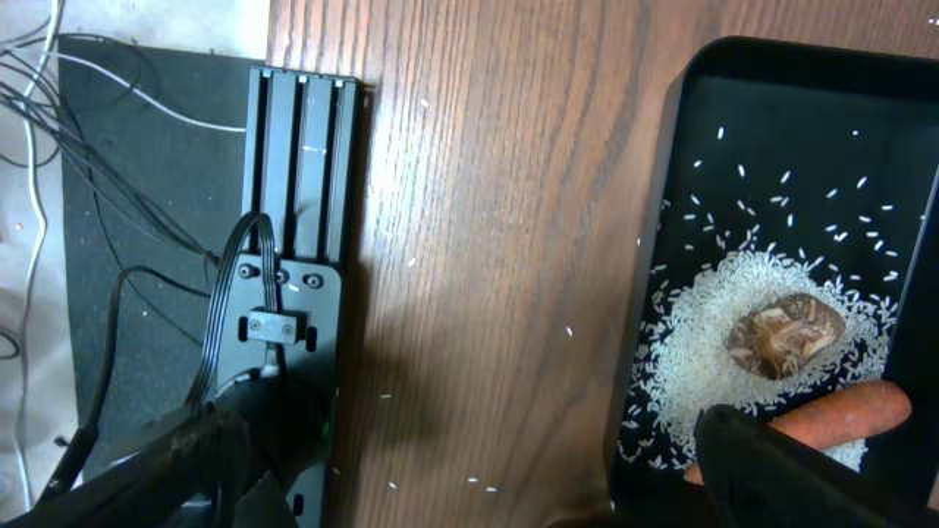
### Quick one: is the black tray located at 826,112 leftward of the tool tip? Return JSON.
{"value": false}

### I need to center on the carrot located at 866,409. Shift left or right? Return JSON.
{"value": "right"}

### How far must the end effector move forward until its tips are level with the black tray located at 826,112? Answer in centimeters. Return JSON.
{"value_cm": 21}

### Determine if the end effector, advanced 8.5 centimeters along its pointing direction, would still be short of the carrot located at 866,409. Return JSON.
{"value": true}

